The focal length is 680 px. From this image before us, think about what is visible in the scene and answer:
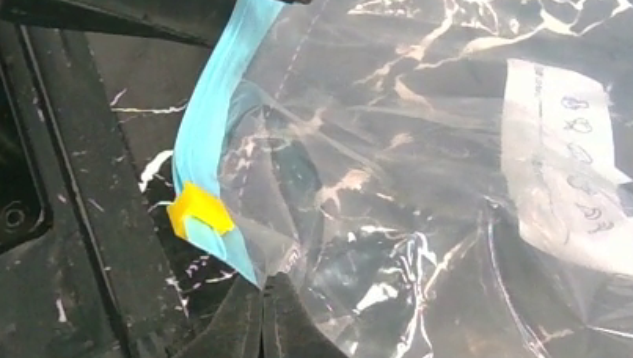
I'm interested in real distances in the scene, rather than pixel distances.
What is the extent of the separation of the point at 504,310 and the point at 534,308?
1.1cm

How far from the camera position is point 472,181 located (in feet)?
0.95

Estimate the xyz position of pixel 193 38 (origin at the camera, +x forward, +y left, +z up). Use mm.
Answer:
(218, 40, 45)

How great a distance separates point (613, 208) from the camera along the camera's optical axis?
0.28 metres

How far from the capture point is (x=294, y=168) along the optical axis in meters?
0.30

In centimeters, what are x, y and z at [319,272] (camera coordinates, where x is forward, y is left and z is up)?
(28.4, -0.1, -3.9)

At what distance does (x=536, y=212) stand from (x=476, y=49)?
0.268ft

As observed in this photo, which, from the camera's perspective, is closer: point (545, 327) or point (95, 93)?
point (545, 327)

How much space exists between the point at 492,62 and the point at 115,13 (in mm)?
177

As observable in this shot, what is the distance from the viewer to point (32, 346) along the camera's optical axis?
28.8 cm

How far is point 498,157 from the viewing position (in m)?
0.29

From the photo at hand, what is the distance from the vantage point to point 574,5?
1.043ft

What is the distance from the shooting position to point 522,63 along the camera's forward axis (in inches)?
12.26

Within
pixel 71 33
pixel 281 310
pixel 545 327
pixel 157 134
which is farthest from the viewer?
pixel 71 33

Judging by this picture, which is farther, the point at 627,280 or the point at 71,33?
the point at 71,33

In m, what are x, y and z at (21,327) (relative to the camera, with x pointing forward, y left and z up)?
(0.292, 0.131, -0.066)

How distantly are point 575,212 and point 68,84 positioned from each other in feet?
0.79

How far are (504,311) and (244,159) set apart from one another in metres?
0.13

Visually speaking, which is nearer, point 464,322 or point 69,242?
point 464,322

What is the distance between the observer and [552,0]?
1.050 feet

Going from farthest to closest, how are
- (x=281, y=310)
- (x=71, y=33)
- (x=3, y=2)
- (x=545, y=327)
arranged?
(x=71, y=33), (x=545, y=327), (x=3, y=2), (x=281, y=310)

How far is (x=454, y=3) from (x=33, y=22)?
19.5 cm

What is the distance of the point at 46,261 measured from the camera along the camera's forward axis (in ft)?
0.99
